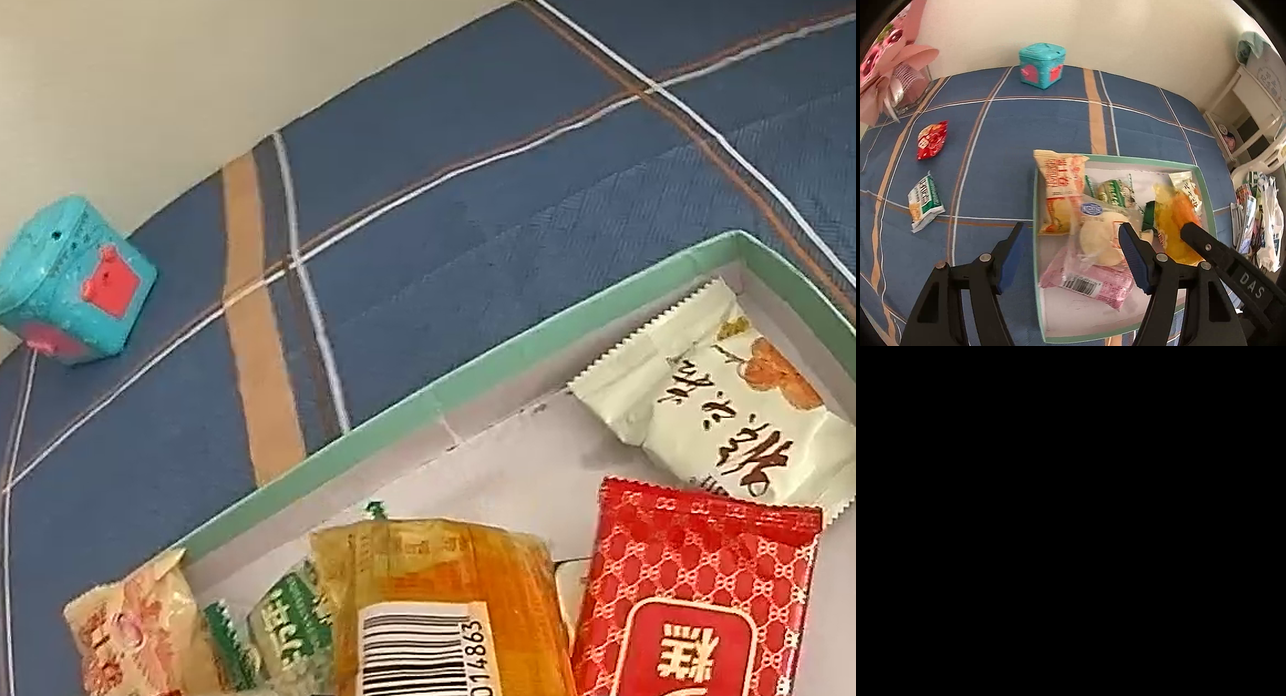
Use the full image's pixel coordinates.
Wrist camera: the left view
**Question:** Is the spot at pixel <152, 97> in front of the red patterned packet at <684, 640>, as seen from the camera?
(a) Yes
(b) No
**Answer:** b

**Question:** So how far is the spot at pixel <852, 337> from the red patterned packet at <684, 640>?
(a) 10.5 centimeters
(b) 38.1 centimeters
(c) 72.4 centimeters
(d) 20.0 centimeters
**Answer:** a

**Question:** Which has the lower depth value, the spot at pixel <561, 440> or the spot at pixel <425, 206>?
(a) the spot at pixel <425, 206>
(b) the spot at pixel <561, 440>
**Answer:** b

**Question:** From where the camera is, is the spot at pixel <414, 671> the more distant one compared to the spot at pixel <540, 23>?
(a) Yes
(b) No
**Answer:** b

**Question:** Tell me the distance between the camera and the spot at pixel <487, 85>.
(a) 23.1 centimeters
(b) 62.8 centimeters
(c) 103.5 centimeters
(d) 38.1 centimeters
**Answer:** d

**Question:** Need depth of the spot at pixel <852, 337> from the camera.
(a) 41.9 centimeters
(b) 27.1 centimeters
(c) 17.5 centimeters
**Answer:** c

